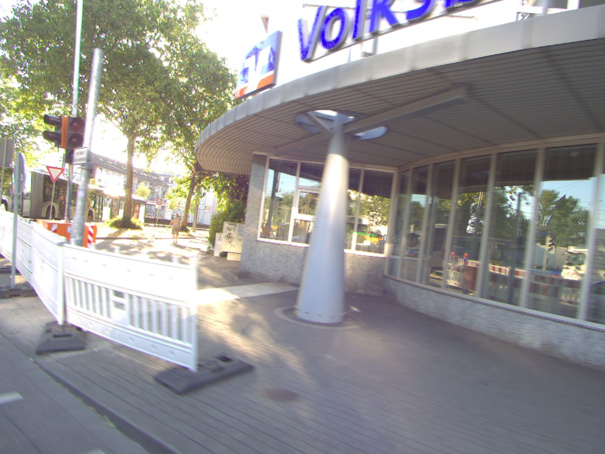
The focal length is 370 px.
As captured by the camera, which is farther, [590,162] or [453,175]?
[453,175]

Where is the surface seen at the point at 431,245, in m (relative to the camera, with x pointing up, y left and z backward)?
(-0.37, -2.68, -7.71)

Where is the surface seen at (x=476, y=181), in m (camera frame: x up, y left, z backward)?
(0.81, -3.21, -6.88)

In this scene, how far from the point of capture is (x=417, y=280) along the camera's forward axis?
8.01m

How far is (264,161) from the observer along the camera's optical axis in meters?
9.24

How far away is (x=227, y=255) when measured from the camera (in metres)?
14.0

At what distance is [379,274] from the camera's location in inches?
353

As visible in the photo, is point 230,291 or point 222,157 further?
point 222,157

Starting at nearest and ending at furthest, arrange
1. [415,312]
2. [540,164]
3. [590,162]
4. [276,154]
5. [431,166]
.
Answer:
[590,162], [540,164], [415,312], [431,166], [276,154]

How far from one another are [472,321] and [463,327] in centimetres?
19

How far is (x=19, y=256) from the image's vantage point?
7.02m

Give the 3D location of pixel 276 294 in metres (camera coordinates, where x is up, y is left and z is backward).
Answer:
(-1.36, 0.54, -7.76)

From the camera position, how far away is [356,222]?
8.99 metres

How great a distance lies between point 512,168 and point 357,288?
420cm

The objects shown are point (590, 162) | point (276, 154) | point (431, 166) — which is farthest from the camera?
point (276, 154)

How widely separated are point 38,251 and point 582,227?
25.9 feet

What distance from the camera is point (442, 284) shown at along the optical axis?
23.8 ft

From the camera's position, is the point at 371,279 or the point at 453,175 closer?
the point at 453,175

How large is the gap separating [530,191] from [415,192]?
2.49 metres

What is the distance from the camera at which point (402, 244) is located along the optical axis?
9010 millimetres

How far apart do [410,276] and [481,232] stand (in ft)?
6.90

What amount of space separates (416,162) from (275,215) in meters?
3.54

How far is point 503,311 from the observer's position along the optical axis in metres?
5.83
